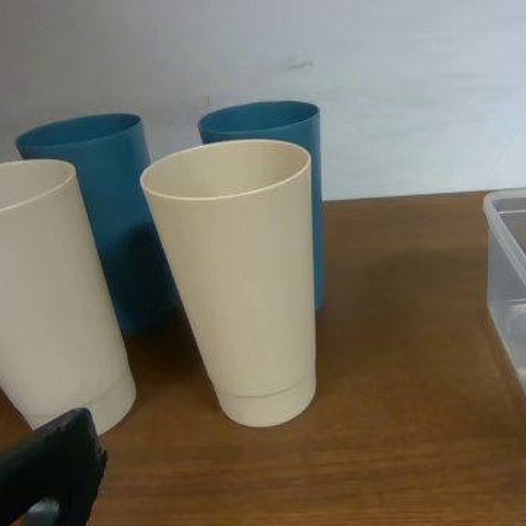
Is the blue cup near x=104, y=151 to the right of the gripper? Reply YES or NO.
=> NO
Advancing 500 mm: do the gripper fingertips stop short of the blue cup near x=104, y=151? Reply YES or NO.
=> NO
